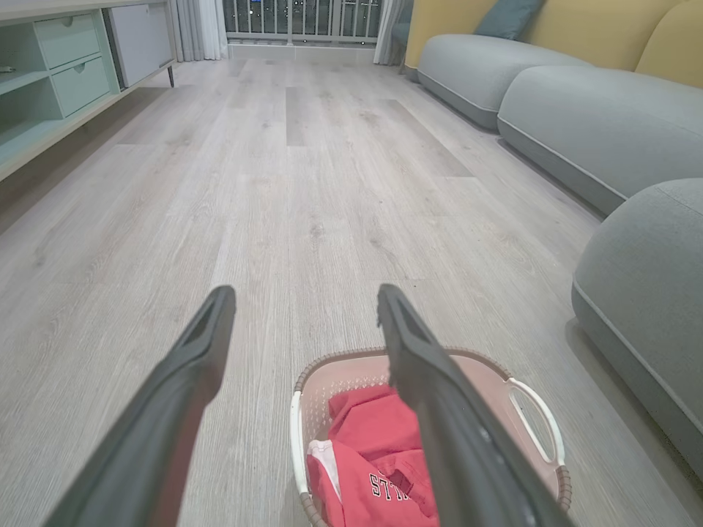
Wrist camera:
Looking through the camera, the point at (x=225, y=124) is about 1.80m away.
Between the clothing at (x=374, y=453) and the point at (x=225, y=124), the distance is 1.78m.
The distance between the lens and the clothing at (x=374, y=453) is 0.48m.
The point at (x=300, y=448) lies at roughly 0.41m from the camera.
